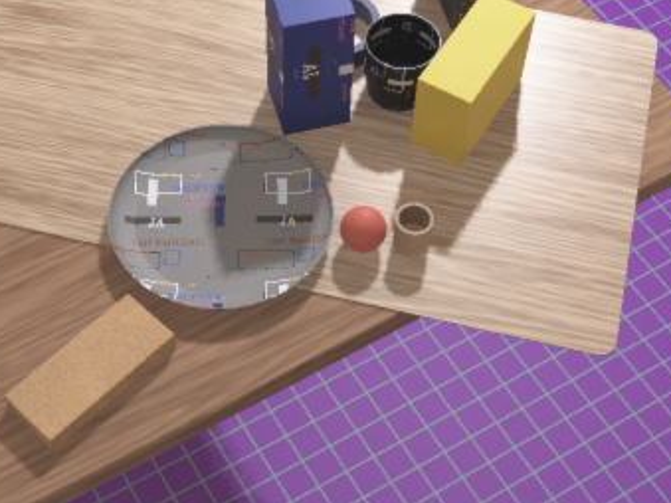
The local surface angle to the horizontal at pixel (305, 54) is 90°.
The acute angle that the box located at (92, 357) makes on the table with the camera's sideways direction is 47°.
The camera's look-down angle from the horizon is 56°.
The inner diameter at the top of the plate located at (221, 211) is 20 cm.
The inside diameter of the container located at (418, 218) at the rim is 3 cm.
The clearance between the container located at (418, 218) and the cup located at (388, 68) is 13 cm.
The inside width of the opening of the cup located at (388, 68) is 7 cm.
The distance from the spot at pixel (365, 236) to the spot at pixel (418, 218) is 6 cm.
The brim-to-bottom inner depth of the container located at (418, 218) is 3 cm.
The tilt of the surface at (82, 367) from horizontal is 0°.
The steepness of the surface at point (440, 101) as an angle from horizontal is 89°.
